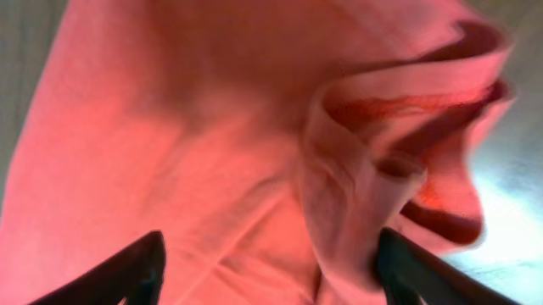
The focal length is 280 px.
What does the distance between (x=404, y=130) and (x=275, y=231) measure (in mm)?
83

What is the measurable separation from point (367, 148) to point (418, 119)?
0.90 inches

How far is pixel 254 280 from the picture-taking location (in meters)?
0.165

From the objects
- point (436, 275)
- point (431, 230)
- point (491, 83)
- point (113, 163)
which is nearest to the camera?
point (436, 275)

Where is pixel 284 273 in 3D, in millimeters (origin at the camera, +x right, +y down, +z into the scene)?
(9, 70, 157)

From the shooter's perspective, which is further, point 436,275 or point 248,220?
point 248,220

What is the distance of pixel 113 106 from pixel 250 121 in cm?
8.0

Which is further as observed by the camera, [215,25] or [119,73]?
[119,73]

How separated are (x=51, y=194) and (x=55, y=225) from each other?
2.6 cm

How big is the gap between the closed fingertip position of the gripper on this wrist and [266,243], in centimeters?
6.1

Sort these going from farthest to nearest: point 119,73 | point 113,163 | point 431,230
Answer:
point 113,163, point 119,73, point 431,230

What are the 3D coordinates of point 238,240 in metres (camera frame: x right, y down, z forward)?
(-0.017, 0.051, 0.158)

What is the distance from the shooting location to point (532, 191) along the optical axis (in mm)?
111

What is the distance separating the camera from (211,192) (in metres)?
0.152

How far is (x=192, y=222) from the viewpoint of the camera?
6.41 inches

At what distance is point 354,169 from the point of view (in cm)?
11.6

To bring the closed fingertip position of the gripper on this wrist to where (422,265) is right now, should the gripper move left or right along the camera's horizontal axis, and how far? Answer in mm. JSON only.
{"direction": "right", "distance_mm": 39}

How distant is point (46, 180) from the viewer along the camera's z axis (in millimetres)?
185

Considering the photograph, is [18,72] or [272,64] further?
[18,72]

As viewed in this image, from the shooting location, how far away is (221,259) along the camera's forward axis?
16.6 cm

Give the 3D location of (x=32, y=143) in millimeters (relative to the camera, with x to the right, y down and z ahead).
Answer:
(-154, -5, 177)

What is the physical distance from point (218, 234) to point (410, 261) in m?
0.112

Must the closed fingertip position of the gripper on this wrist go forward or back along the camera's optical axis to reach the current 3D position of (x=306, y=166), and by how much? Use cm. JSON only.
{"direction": "forward", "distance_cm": 3.3}

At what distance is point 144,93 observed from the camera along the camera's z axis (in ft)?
0.470

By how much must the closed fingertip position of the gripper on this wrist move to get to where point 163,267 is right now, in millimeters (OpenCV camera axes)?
(-37, 6, 1)

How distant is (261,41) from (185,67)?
0.040 meters

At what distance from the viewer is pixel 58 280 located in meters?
0.219
